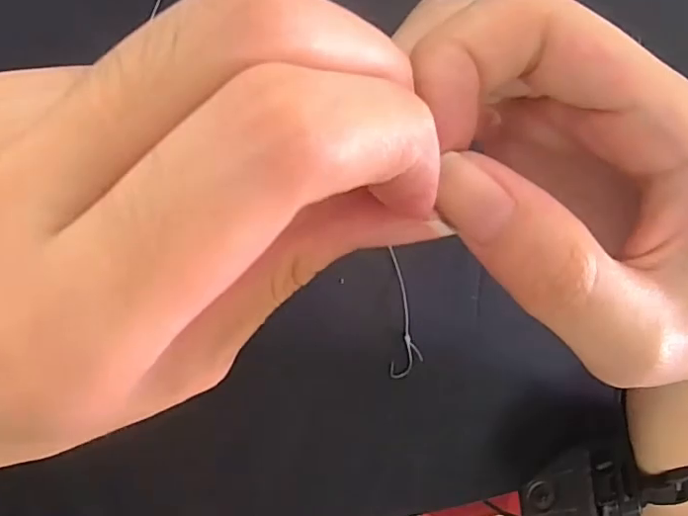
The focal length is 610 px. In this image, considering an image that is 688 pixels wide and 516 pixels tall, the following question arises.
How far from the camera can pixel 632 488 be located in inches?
8.25

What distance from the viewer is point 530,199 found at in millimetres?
101

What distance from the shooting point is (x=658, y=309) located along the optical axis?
10.8 centimetres

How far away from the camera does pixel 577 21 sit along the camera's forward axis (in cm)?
9.8

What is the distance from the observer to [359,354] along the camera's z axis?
0.21 meters

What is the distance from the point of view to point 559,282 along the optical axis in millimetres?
99

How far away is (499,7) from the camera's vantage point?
0.327ft
